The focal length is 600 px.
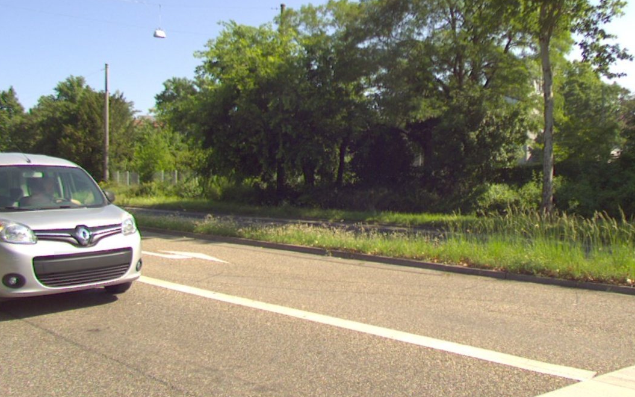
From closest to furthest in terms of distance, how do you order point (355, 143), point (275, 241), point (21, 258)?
point (21, 258)
point (275, 241)
point (355, 143)

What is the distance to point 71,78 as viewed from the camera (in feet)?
204

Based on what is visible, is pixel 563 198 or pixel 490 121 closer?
pixel 563 198

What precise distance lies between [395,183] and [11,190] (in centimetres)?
2039

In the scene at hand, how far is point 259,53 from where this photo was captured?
27.6 metres

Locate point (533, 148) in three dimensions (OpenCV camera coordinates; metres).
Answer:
(10.08, -2.26, 27.56)

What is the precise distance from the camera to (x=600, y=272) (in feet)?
25.1

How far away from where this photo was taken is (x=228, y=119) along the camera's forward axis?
96.4 ft

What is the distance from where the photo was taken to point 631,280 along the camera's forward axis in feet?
24.3

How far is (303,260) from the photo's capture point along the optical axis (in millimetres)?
10600

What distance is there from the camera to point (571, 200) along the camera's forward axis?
2098 cm

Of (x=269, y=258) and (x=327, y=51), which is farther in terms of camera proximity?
(x=327, y=51)

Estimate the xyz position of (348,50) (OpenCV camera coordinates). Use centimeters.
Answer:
(121, -553, 2284)

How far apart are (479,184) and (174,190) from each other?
23814mm

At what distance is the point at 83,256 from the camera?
23.8 ft

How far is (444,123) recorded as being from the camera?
2230cm

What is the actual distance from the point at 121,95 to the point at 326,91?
37510mm

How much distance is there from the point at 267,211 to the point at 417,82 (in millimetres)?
8557

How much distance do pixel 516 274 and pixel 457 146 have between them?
50.8 feet

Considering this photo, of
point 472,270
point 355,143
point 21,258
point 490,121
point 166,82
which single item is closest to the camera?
point 21,258

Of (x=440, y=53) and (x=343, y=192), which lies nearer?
(x=440, y=53)

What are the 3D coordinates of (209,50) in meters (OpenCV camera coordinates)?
(-5.39, -7.22, 30.01)

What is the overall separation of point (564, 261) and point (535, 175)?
1840 cm
